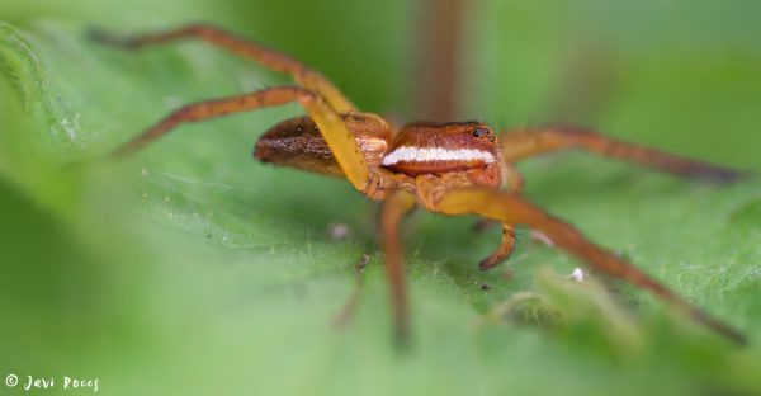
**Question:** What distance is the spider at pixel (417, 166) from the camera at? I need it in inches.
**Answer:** 2.5 inches.

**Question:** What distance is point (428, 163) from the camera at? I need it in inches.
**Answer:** 2.5 inches.

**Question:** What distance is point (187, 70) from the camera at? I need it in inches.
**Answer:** 2.8 inches.

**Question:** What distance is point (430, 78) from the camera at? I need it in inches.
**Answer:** 3.3 inches.

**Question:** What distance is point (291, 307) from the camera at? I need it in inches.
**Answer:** 1.9 inches.

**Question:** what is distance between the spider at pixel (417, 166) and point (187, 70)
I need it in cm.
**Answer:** 1.5 centimeters.

